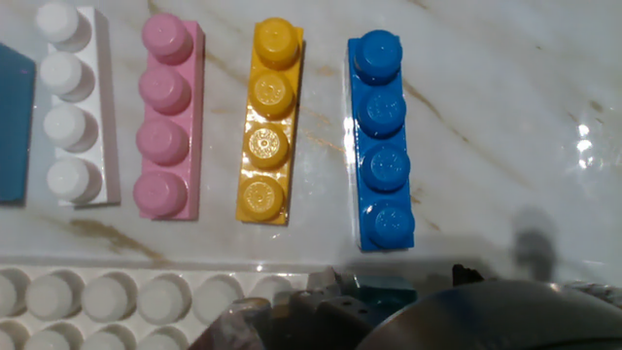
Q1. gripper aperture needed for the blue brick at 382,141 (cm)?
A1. 3.0 cm.

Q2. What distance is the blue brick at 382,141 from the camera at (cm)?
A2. 25.7 cm.

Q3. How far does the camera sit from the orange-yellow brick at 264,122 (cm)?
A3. 27.4 cm.

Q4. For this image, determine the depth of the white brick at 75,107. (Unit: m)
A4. 0.263 m.

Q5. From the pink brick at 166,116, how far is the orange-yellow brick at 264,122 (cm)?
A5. 6.2 cm.

